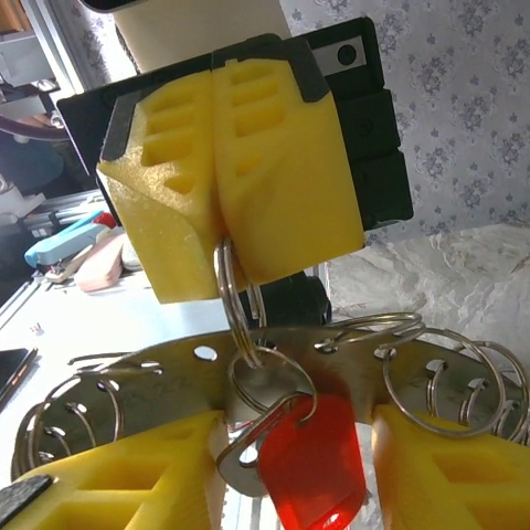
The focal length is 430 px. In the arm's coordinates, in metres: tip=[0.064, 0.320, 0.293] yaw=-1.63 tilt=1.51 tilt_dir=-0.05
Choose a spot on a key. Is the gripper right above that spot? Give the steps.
Key: at (311, 447)
Spot straight below the gripper: (301, 428)
Offset right in the picture ≈ 0.002 m
Offset up in the picture ≈ -0.006 m
Picture right, in the arm's axes = (cos(yaw), sin(yaw)) = (cos(-1.63), sin(-1.63)) = (-0.059, -0.998)
Picture up, in the arm's axes = (-sin(yaw), cos(yaw)) = (0.998, -0.059)
Move = offset right · picture right + offset up · picture up = 0.002 · (-0.059, -0.998) + (-0.006) · (0.998, -0.059) = (-0.006, -0.002) m
Target = tip + move = (0.064, 0.320) + (-0.006, -0.002) = (0.058, 0.318) m
Length of the move = √((-0.006)² + (-0.002)²) = 0.006 m
Lined up (within 0.02 m)? 0.006 < 0.02, so yes
